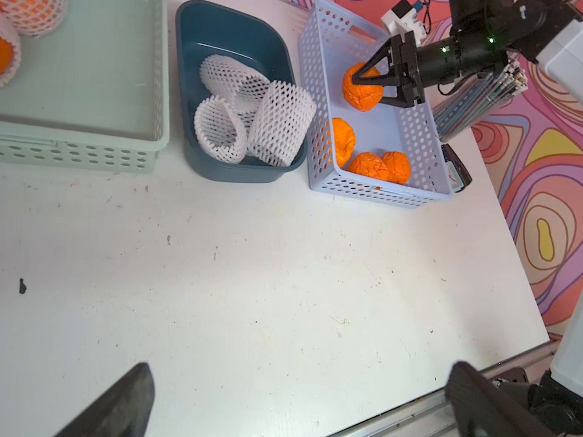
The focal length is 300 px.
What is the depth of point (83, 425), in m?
0.068
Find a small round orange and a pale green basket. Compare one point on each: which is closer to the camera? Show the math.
Small round orange: at (366, 164), depth ≈ 48.1 cm
Pale green basket: at (79, 112), depth ≈ 35.1 cm
Compare the depths: 35.1 < 48.1
Closer to the camera: pale green basket
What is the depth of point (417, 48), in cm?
46.4
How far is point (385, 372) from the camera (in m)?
0.433
